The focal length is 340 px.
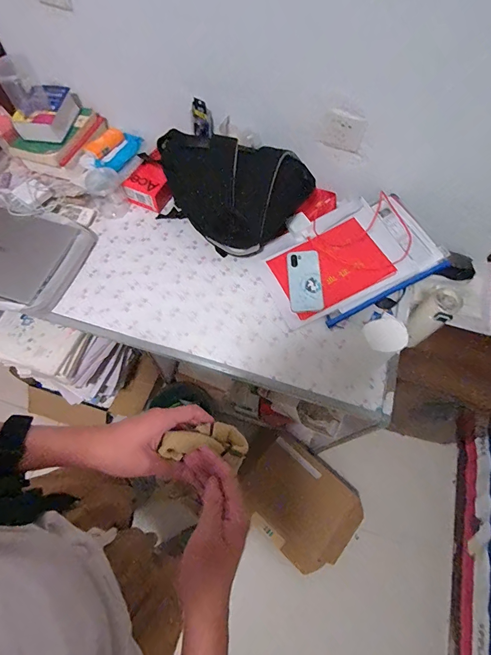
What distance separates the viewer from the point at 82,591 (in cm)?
36.7

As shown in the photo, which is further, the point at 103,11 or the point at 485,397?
the point at 485,397

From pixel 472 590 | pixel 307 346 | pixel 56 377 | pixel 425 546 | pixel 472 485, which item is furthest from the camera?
pixel 425 546

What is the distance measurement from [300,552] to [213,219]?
122.2 cm

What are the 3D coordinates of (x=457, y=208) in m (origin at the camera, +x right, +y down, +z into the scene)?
(0.630, -0.354, 1.024)

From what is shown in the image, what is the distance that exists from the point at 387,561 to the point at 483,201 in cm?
160.7

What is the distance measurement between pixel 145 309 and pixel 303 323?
1.285 ft

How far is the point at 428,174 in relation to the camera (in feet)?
3.274

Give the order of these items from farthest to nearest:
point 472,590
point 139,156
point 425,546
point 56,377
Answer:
point 425,546
point 472,590
point 56,377
point 139,156

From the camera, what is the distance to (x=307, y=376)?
79.8 centimetres

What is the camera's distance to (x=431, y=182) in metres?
1.010

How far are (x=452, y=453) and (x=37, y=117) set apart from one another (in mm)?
1916

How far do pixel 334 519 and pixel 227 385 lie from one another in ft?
2.126

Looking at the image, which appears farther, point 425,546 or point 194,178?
point 425,546

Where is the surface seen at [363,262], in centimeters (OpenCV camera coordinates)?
(29.9, -16.4, 87.3)

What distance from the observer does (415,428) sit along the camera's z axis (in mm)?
1362

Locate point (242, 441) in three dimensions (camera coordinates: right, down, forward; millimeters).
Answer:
(-4, 140, 423)

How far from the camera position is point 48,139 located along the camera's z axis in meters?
0.952

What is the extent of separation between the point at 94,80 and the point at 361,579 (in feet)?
7.623

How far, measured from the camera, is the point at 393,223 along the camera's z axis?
90.9 cm

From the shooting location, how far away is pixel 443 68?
85.0 cm

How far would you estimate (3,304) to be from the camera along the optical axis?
0.792 meters

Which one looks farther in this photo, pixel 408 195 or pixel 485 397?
pixel 485 397
